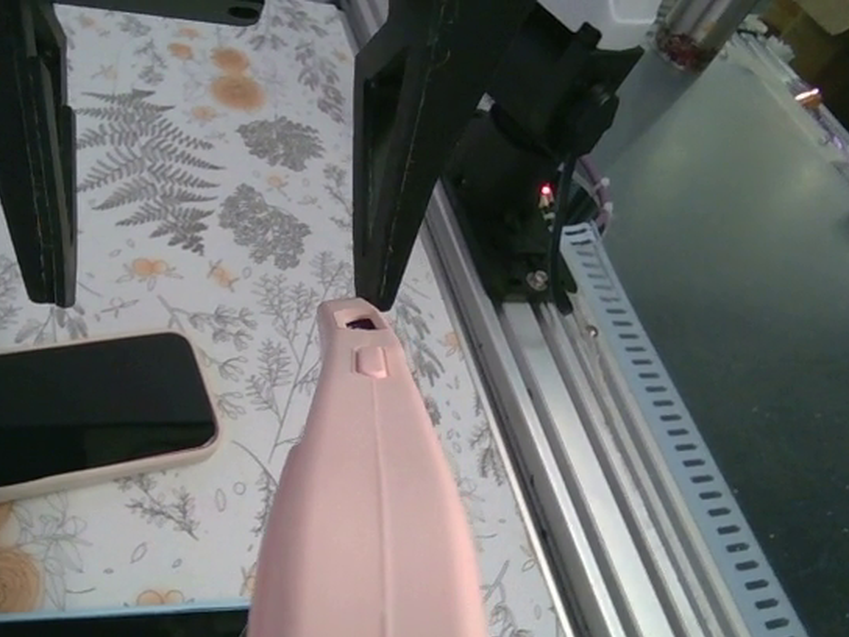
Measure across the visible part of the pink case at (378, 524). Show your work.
Real size ≈ 2.3 cm
Endpoints: (267, 524), (468, 524)
Size in the image = 468 − 267 = 201 px
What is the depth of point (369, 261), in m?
0.167
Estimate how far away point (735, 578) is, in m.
0.386
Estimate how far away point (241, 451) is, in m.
0.348
